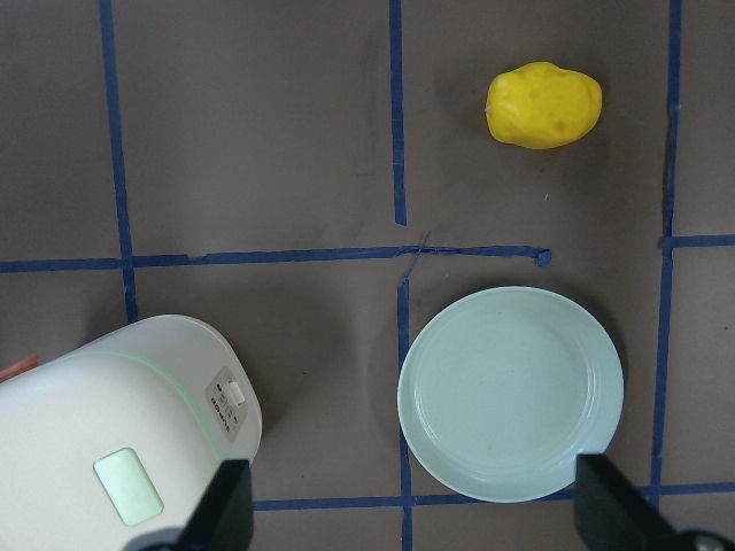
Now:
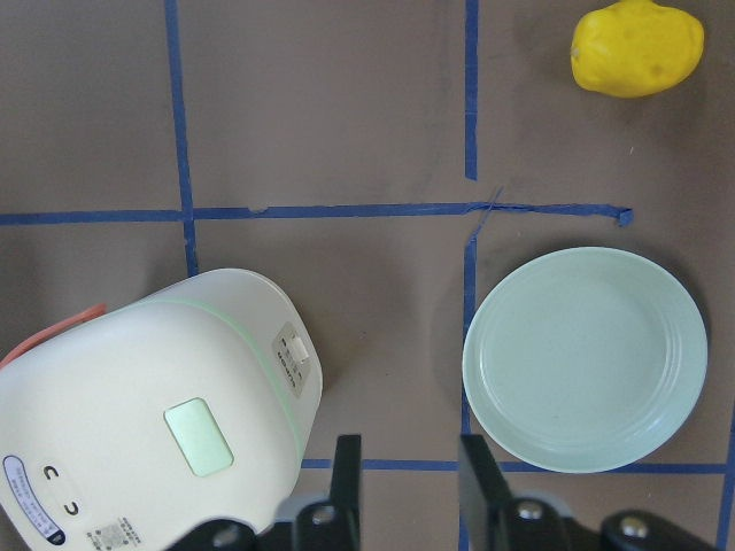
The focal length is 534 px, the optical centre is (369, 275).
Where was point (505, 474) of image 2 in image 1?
[445, 507]
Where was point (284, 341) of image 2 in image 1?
[219, 386]
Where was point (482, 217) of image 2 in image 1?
[413, 260]
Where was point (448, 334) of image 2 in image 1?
[384, 372]
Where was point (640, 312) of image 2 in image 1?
[561, 346]
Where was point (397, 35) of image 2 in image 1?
[327, 92]
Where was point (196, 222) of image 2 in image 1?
[136, 269]
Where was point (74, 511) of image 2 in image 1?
out of view
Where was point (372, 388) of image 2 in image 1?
[313, 427]
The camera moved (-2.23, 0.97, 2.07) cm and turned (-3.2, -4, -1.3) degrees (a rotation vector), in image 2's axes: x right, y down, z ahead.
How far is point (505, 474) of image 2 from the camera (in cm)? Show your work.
Match in image 1: (445, 507)
Lens distortion: small
With the camera's turn undone = (445, 507) rotated by (3.2, 4, 1.3) degrees = (476, 477)
Parallax in x = 476 - 505 = -29 px
Pixels from centre = 476 - 369 = 107 px
Depth = (focal length · move right - pixels from centre · move ahead) / parallax = (534 · (-2.23) - 107 · 2.07) / (-29) = (-1190.82 - 221.49) / (-29) = -1412.31 / (-29) = 48.7 cm
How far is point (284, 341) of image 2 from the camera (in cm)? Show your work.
Match in image 1: (219, 386)
Lens distortion: small
With the camera's turn undone = (219, 386) rotated by (3.2, 4, 1.3) degrees = (258, 351)
Parallax in x = 258 - 284 = -26 px
Pixels from centre = 258 - 369 = -111 px
Depth = (focal length · move right - pixels from centre · move ahead) / parallax = (534 · (-2.23) - (-111) · 2.07) / (-26) = (-1190.82 - (-229.77)) / (-26) = -961.05 / (-26) = 37.0 cm
